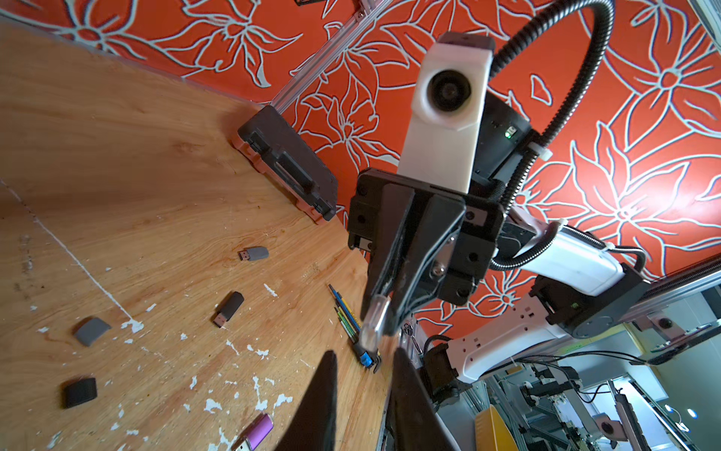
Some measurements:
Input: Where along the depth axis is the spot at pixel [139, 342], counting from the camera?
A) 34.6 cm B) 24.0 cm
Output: B
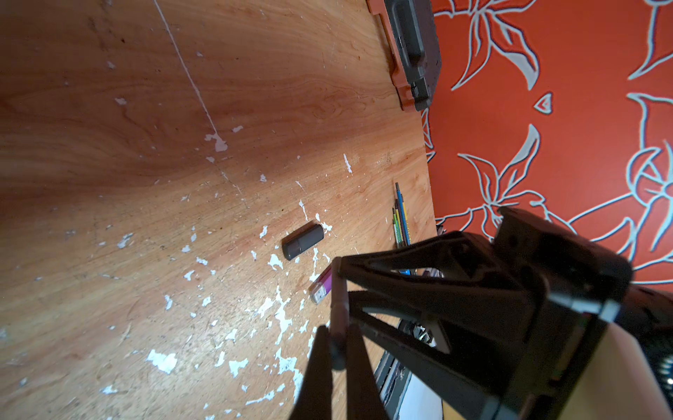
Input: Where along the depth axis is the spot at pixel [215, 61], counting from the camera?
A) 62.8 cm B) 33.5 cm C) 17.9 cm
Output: C
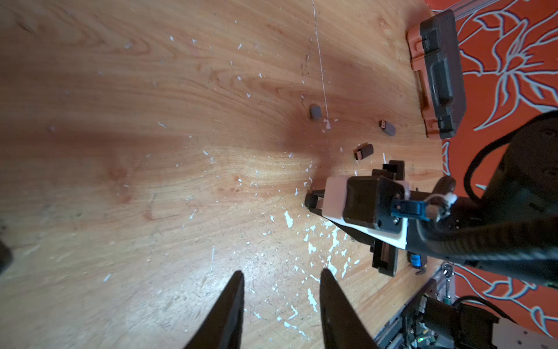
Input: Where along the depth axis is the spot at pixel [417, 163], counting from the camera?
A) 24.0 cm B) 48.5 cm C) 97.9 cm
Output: B
